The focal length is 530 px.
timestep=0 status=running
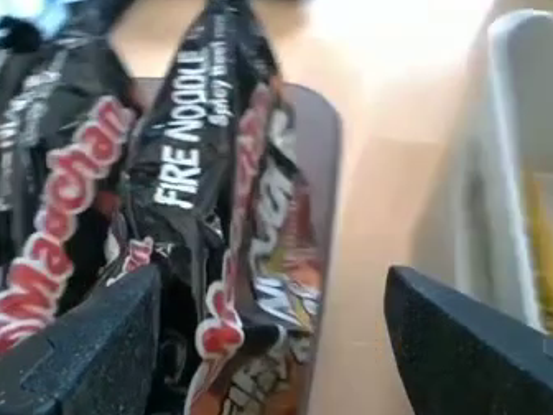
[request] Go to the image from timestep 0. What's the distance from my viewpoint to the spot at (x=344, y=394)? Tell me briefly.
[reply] It's roughly 0.20 m from the lens.
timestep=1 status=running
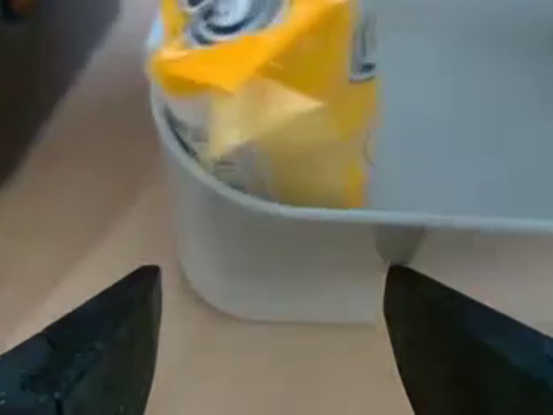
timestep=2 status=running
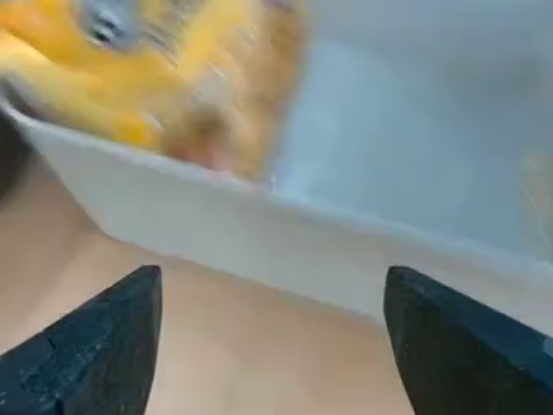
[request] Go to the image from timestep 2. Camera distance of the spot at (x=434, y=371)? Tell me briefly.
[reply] About 0.09 m from the camera.
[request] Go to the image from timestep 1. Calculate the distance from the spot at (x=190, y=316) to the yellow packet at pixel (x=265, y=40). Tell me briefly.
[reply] Roughly 0.09 m.
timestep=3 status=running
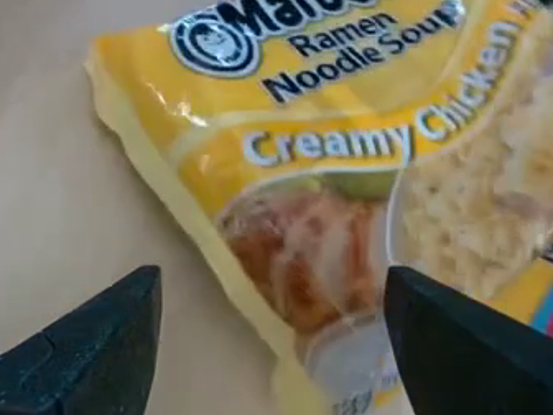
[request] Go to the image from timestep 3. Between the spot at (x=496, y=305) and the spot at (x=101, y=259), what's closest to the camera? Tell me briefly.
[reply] The spot at (x=101, y=259) is in front.
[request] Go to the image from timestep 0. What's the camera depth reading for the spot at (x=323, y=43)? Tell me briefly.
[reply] 0.33 m from the camera.
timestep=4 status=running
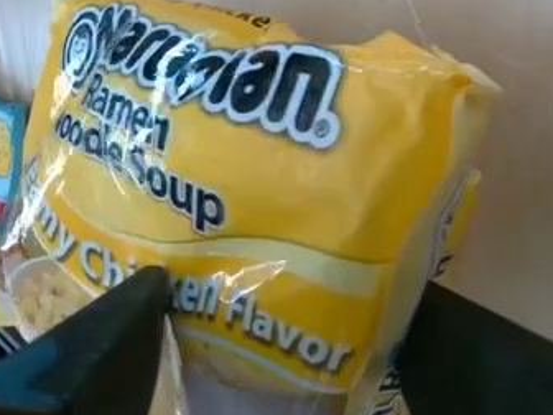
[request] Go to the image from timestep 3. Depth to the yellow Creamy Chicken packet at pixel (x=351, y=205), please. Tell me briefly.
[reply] Approximately 0.13 m.
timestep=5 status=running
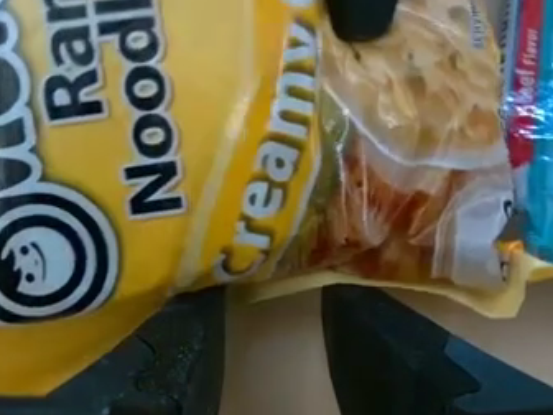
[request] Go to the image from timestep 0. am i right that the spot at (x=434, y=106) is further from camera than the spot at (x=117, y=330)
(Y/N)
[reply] Y
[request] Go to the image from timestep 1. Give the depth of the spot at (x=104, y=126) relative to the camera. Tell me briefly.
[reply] About 0.18 m from the camera.
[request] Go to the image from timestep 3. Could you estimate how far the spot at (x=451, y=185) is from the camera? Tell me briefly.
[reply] 0.15 m.
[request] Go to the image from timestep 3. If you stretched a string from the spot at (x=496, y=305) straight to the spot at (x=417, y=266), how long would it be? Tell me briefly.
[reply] Just about 0.04 m.
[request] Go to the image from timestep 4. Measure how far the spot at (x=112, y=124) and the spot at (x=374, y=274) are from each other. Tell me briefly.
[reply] Estimated: 0.06 m.
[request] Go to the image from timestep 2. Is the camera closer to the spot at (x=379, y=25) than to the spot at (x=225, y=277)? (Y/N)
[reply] N
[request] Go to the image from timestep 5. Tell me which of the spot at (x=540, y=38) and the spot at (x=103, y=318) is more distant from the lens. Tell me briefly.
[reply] That would be the spot at (x=540, y=38).
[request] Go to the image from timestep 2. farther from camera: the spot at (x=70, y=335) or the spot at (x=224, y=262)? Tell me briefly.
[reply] My answer is the spot at (x=224, y=262).
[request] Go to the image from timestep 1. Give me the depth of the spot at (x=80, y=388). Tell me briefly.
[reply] Around 0.06 m.
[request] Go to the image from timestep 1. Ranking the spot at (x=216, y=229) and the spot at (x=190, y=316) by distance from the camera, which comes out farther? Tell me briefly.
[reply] The spot at (x=190, y=316) is the farther one.
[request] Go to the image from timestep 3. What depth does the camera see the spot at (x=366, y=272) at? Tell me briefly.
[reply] 0.13 m.
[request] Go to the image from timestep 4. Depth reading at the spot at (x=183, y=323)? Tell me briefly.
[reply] Roughly 0.09 m.
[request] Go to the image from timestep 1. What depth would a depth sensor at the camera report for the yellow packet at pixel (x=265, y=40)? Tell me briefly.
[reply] Around 0.09 m.
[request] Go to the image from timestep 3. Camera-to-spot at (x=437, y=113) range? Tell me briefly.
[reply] Looks like 0.15 m.
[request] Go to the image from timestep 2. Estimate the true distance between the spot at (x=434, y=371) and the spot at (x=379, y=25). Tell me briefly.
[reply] Best guess: 0.19 m.
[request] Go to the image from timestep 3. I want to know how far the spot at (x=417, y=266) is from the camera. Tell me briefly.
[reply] Close to 0.14 m.
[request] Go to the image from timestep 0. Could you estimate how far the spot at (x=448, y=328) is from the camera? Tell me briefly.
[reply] That's 0.08 m.
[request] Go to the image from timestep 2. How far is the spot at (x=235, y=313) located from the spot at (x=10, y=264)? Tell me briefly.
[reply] 0.09 m
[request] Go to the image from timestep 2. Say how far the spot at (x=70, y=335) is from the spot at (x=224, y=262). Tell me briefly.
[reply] approx 0.12 m
